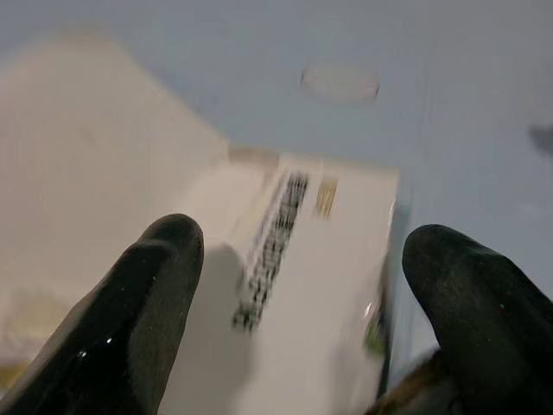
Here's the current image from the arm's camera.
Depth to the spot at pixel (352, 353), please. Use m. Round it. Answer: 0.10 meters
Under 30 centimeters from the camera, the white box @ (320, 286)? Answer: yes
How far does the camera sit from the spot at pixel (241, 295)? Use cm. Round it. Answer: 11 centimeters
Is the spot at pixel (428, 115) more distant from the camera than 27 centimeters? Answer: no
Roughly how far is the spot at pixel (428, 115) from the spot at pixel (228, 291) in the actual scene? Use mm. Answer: 163 millimeters
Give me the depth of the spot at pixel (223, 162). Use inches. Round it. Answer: 6 inches
